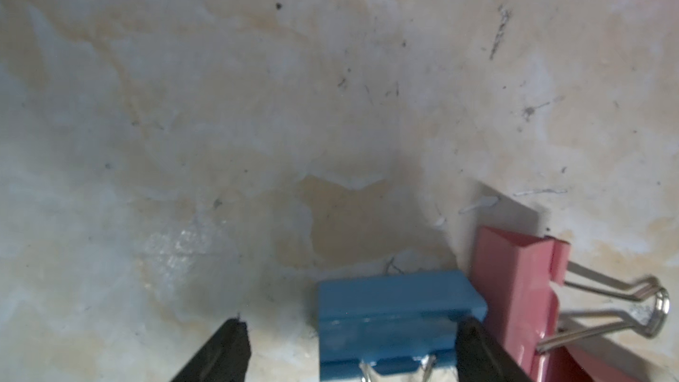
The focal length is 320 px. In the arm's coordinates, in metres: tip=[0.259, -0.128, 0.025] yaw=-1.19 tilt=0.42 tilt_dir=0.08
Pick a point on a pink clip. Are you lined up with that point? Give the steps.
Pink clip: at (515, 286)
Going straight down, the gripper lands at: (358, 332)
Error right in the picture ≈ 0.049 m
Error up in the picture ≈ 0.012 m
Picture right, in the arm's axes = (cos(yaw), sin(yaw)) = (cos(-1.19), sin(-1.19)) = (0.372, -0.928)
Picture up, in the arm's axes = (-sin(yaw), cos(yaw)) = (0.928, 0.372)
Move = error right × picture right + error up × picture up = 0.049 × (0.372, -0.928) + 0.012 × (0.928, 0.372) = (0.029, -0.041) m
New position = tip + move = (0.259, -0.128) + (0.029, -0.041) = (0.288, -0.169) m
Distance to move = √(0.029² + (-0.041)²) = 0.050 m
Lined up (within 0.02 m)? 0.050 ≥ 0.02, so no
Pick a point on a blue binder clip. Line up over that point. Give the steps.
Blue binder clip: at (392, 320)
Going straight down, the gripper lands at: (358, 332)
Error right in the picture ≈ 0.010 m
Error up in the picture ≈ 0.004 m
Picture right, in the arm's axes = (cos(yaw), sin(yaw)) = (cos(-1.19), sin(-1.19)) = (0.372, -0.928)
Picture up, in the arm's axes = (-sin(yaw), cos(yaw)) = (0.928, 0.372)
Move = error right × picture right + error up × picture up = 0.010 × (0.372, -0.928) + 0.004 × (0.928, 0.372) = (0.007, -0.008) m
New position = tip + move = (0.259, -0.128) + (0.007, -0.008) = (0.266, -0.136) m
Distance to move = √(0.007² + (-0.008)²) = 0.011 m
Already lined up (within 0.02 m)? 0.011 < 0.02, so yes
